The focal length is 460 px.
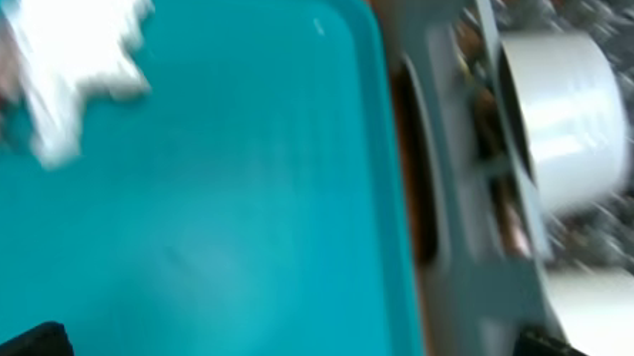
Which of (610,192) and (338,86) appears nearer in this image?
(610,192)

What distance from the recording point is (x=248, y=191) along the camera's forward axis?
0.30 m

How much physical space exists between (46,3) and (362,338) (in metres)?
0.27

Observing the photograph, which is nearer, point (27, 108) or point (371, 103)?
point (27, 108)

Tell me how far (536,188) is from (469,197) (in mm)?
48

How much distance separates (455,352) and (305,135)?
0.561 feet

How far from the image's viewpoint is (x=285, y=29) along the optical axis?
344 mm

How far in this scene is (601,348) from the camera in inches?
8.59

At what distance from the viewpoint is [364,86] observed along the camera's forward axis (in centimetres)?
35.0

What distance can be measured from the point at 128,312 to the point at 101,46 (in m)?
0.15

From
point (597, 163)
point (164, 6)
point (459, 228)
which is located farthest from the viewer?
point (164, 6)

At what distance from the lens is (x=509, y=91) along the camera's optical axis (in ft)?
0.84

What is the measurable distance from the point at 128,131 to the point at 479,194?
219 mm

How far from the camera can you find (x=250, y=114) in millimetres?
315

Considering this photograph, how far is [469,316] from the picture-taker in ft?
0.93

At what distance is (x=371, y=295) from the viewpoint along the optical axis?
12.05 inches

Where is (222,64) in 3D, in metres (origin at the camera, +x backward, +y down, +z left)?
(-0.319, -0.078, 0.065)

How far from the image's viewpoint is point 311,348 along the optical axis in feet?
0.93

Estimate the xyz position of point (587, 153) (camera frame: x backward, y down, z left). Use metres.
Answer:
(-0.236, -0.012, -0.134)

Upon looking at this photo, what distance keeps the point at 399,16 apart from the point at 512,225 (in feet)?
0.58

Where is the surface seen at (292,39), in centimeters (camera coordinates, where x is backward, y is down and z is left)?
(-34.3, -10.3, 1.8)

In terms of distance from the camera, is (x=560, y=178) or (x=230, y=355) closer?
(x=560, y=178)

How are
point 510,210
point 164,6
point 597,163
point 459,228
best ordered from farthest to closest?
point 164,6, point 459,228, point 510,210, point 597,163
